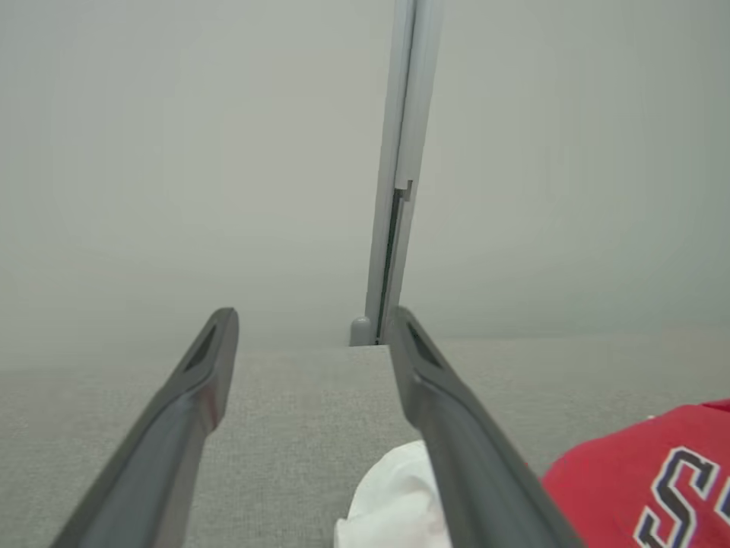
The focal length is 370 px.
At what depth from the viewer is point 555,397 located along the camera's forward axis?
34.9cm

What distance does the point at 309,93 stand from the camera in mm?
569

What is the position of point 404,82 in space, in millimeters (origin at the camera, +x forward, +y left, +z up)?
(596, -61, 295)

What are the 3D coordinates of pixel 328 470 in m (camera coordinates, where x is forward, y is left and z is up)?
(0.245, 0.024, -0.134)

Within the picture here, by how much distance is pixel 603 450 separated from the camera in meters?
0.23

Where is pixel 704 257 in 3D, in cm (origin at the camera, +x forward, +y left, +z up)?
(83.8, -71.0, 3.3)

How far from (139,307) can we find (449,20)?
683 millimetres

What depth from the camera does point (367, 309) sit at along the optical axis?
738 millimetres

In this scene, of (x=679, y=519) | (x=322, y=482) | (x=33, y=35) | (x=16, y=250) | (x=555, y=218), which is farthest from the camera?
(x=555, y=218)

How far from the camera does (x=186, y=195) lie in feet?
1.90

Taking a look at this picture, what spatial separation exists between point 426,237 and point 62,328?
2.232 ft

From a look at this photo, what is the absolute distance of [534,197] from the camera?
70.4cm

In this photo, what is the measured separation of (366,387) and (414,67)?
0.49 m

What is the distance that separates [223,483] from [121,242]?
0.51 metres

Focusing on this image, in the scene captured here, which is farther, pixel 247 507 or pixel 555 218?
pixel 555 218

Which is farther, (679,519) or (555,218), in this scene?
(555,218)

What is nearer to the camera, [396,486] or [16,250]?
[396,486]

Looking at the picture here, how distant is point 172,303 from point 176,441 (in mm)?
657

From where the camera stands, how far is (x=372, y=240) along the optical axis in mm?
684

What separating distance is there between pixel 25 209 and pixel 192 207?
260mm

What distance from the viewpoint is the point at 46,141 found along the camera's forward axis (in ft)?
1.65

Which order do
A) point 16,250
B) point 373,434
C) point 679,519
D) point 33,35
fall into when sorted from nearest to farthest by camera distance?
1. point 679,519
2. point 373,434
3. point 33,35
4. point 16,250

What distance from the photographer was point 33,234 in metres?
0.54
